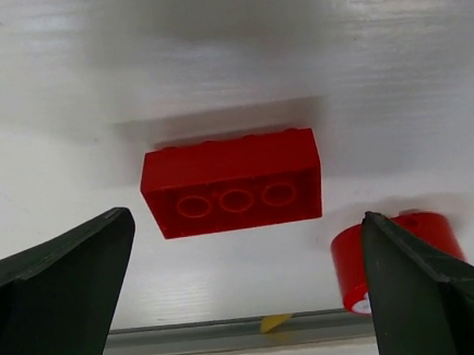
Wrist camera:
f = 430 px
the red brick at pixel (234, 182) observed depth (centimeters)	15.5
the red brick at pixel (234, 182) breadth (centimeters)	3.7
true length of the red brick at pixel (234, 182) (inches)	2.5
